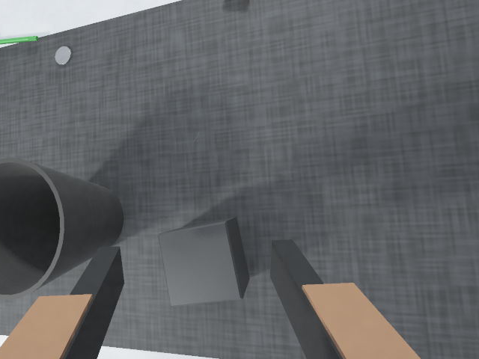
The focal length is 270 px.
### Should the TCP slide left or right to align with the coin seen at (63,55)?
left

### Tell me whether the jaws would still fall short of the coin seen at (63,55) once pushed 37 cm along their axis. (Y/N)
N

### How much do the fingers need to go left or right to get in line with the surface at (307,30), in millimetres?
92 mm right

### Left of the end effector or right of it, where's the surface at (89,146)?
left

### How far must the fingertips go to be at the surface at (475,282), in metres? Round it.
0.18 m

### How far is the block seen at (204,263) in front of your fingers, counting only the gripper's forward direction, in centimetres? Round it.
2 cm

